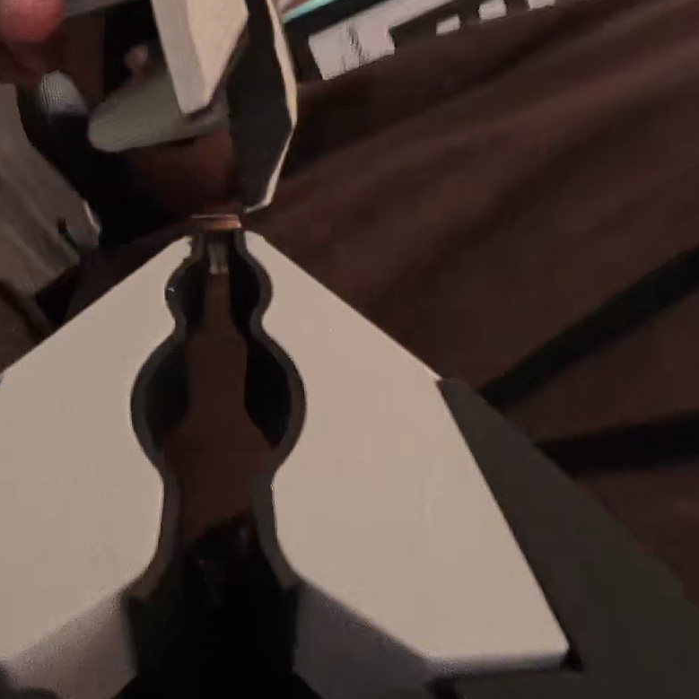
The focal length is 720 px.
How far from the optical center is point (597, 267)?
32.7cm

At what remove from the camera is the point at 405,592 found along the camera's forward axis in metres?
0.073

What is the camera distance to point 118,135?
18.9 centimetres

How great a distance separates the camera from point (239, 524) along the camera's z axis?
0.944ft

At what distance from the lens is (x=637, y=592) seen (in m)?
0.077

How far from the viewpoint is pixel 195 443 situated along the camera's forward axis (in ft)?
1.007

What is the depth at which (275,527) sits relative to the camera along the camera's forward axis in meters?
0.076

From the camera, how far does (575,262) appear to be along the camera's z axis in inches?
12.99
